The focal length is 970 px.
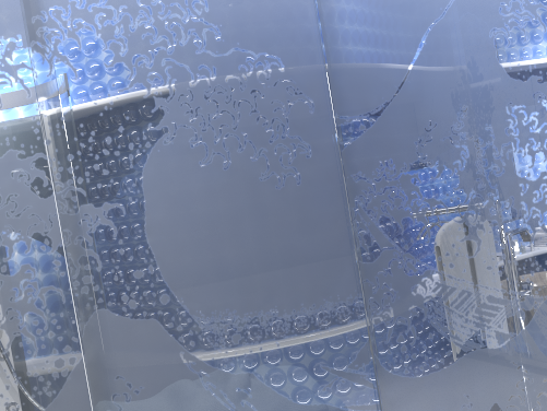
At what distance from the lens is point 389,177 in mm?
3743

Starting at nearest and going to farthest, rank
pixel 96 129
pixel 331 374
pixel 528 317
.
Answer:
pixel 96 129 → pixel 331 374 → pixel 528 317

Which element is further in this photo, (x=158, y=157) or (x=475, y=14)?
(x=475, y=14)

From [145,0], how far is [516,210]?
1688 mm

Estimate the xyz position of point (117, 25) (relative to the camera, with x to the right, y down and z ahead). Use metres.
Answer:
(-0.55, -0.64, 3.46)

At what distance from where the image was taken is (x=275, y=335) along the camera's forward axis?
3.61 m

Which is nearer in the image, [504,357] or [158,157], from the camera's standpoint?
[158,157]

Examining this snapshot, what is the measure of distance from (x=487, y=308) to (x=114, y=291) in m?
1.49

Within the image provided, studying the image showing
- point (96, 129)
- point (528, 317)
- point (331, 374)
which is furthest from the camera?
point (528, 317)

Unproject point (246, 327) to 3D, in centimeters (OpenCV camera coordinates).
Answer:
(-10, 45, 357)

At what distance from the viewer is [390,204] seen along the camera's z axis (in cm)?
374

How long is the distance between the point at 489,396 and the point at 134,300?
4.86 feet

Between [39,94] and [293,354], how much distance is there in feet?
4.31

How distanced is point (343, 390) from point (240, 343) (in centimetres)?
45

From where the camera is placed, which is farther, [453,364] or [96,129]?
[453,364]

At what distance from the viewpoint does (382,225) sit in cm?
373

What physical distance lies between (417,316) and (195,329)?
881mm

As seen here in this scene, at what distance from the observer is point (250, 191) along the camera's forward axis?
359 cm

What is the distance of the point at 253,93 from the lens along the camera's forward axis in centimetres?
361

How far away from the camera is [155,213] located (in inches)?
137

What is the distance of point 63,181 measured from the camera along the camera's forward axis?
3.38m

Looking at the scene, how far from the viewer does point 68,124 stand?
339cm

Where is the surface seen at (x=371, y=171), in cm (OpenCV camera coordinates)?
(38, -13, 372)
